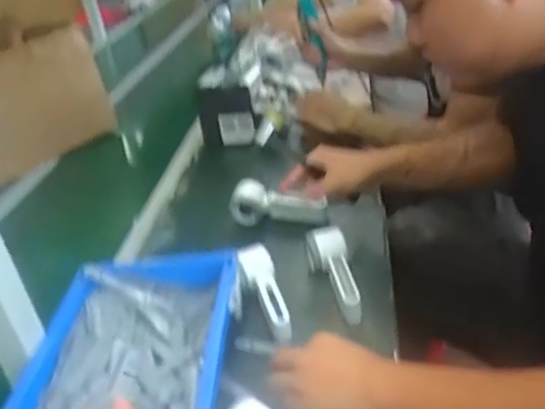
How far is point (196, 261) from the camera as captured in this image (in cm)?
82.2

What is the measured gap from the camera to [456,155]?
91.7cm

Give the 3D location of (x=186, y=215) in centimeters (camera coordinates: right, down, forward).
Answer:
(-15.3, 2.0, 107.4)

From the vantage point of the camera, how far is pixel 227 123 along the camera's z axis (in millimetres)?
1283

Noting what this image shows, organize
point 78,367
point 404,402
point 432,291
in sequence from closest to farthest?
point 404,402, point 78,367, point 432,291

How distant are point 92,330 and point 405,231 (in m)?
0.732

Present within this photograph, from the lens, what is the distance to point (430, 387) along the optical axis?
1.699 ft

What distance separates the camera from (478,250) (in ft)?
3.281

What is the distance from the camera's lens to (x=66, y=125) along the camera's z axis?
1.516 metres

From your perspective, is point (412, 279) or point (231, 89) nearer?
point (412, 279)

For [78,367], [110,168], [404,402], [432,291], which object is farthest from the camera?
[110,168]

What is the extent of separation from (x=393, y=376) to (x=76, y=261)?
2.896 ft

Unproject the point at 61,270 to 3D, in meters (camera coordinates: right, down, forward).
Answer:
(-0.429, 0.134, 1.245)

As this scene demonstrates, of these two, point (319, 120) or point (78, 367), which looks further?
point (319, 120)

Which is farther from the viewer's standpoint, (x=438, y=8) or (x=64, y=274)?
(x=64, y=274)

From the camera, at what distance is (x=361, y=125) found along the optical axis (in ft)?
3.980

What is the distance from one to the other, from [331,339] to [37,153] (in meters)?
1.125

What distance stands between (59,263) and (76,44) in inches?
20.50

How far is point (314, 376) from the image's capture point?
1.936 ft

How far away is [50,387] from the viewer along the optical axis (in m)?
0.649

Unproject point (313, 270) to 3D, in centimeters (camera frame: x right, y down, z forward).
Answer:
(5.9, 9.4, 84.8)

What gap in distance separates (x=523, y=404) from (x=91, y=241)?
3.324ft

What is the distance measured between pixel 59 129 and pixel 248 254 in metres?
0.895
